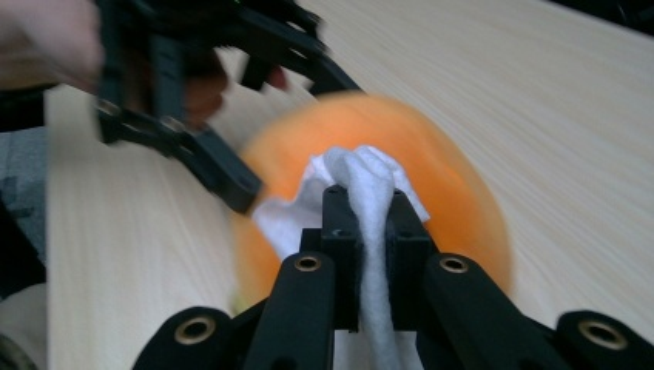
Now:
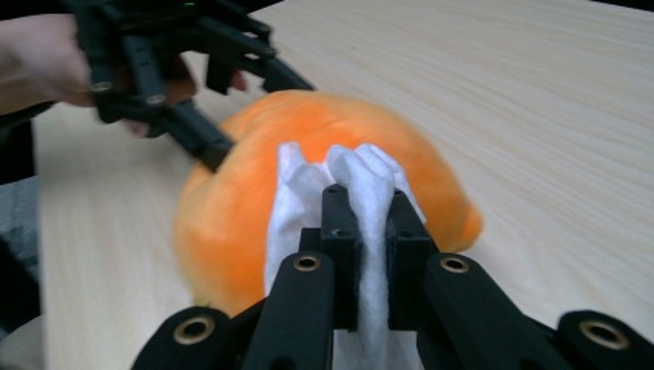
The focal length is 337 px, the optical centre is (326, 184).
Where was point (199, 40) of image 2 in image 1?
[239, 39]
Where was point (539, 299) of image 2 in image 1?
hidden
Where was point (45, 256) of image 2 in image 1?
[54, 231]
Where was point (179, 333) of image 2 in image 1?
on the gripper
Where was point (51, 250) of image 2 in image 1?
[60, 226]
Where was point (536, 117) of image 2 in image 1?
[562, 153]
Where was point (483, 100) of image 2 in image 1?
[511, 128]
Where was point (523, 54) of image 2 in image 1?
[555, 83]
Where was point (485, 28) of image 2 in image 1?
[519, 49]
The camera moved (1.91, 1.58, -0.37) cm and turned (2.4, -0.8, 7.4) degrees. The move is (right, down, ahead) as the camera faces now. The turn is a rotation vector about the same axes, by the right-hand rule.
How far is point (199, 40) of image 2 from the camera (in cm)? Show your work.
Match in image 1: (239, 39)
Lens distortion: small
Without the rotation = (239, 39) rotated by (-2.4, 0.8, -7.4) degrees = (229, 68)
Parallax in x = 229 − 199 = 30 px
Pixels from centre = 229 − 326 = -97 px
Depth = (focal length × move right − pixels from centre × move ahead) ÷ parallax = (337 × 1.91 − (-97) × (-0.37)) ÷ 30 = (643.67 − 35.89) ÷ 30 = 607.78 ÷ 30 = 20.3 cm
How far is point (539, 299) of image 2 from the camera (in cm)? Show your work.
Match in image 1: hidden, so can't triangulate
Depth by eye ≈ 17.0 cm
